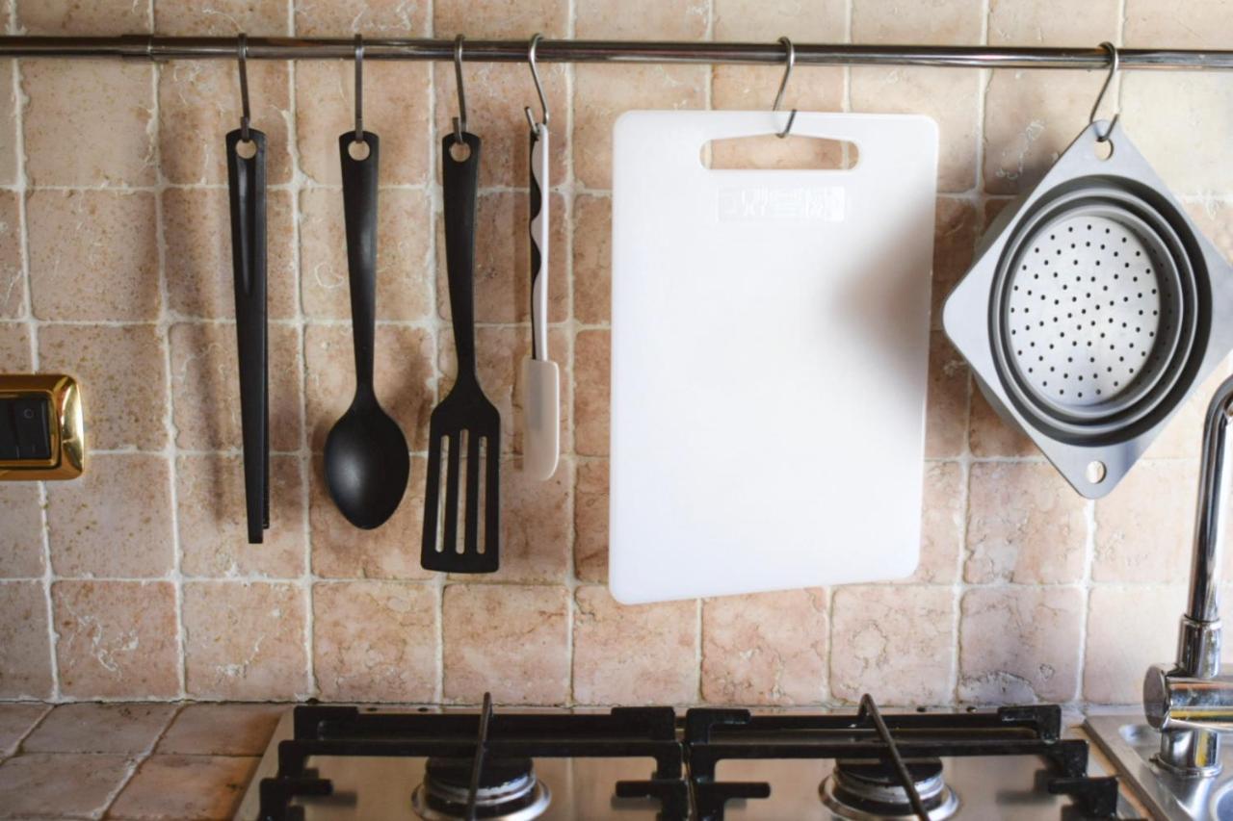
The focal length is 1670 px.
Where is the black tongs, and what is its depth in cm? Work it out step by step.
Position in the image: (253, 304)
Edge pixels: (242, 35), (260, 541)
Span in the image = sqrt((260 - 242)**2 + (541 - 35)**2) = 506 px
True span ~ 36.8 cm
Depth = focal length * true span / span in the image = 1670 * 36.8 / 506 = 121.5 cm
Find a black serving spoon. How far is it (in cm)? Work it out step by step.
Position in the image: (362, 423)
Edge pixels: (352, 131), (366, 526)
Span in the image = sqrt((366 - 352)**2 + (526 - 131)**2) = 395 px
True span ~ 29.7 cm
Depth = focal length * true span / span in the image = 1670 * 29.7 / 395 = 125.6 cm
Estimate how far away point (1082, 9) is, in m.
1.241
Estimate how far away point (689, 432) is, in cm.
124.0
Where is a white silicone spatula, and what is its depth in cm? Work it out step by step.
Position in the image: (537, 361)
Edge pixels: (541, 479), (545, 117)
Span in the image = sqrt((545 - 541)**2 + (479 - 117)**2) = 362 px
True span ~ 26.5 cm
Depth = focal length * true span / span in the image = 1670 * 26.5 / 362 = 122.3 cm
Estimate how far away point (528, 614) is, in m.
1.293
